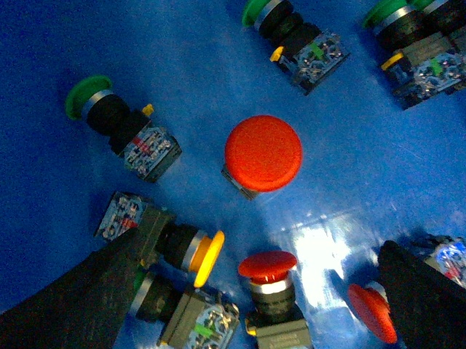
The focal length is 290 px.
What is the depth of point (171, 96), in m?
0.22
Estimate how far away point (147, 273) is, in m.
0.18
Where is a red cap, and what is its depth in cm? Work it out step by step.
Position in the image: (263, 148)
Opposite edges: (236, 126), (290, 180)
Size in pixels = sqrt((290 - 236)**2 + (180 - 126)**2) = 76 px
Physical size ~ 3.6 cm
Distance = focal length * physical size / size in pixels = 290 * 3.6 / 76 = 13.7 cm
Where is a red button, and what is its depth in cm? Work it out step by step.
Position in the image: (266, 267)
Opposite edges: (239, 271), (297, 263)
Size in pixels = sqrt((297 - 239)**2 + (271 - 263)**2) = 59 px
Physical size ~ 3.5 cm
Distance = focal length * physical size / size in pixels = 290 * 3.5 / 59 = 17.2 cm
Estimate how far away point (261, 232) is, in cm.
20.3
